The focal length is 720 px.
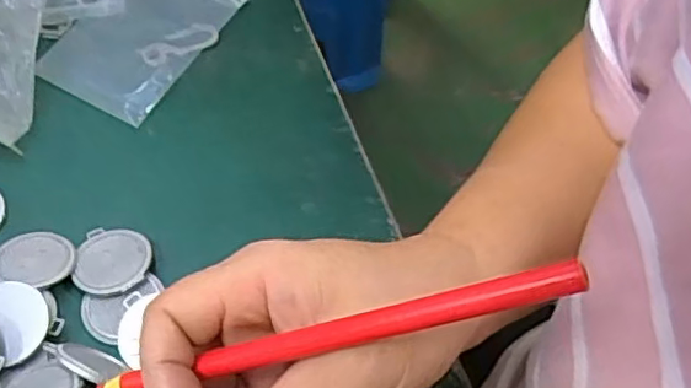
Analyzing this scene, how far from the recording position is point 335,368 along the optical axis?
216 millimetres

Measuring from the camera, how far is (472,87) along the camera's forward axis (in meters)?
1.440

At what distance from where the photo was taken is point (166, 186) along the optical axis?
385 mm

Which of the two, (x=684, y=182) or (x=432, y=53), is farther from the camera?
(x=432, y=53)

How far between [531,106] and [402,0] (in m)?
1.248

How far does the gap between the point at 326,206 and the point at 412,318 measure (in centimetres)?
18.6

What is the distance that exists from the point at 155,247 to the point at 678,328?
242mm

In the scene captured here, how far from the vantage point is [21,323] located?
1.018 feet

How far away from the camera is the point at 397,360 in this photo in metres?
0.219

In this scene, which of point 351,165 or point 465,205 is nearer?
point 465,205

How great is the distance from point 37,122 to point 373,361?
0.907 ft

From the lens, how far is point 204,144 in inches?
16.06

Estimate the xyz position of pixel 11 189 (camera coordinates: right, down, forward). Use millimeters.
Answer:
(-181, -3, 374)

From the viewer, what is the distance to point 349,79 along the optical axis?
143.1cm

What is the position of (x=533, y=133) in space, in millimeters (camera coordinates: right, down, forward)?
(78, -25, 324)

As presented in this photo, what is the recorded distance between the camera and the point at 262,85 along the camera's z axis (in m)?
0.436

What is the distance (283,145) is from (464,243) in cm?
17.7

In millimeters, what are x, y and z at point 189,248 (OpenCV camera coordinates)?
(-81, 29, 366)

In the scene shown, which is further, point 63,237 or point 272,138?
point 272,138

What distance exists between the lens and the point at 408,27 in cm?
151.6

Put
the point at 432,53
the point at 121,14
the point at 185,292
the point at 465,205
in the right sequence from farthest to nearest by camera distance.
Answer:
the point at 432,53 → the point at 121,14 → the point at 465,205 → the point at 185,292

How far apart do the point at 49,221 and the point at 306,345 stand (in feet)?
0.677

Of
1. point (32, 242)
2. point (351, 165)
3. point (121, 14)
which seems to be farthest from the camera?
point (121, 14)
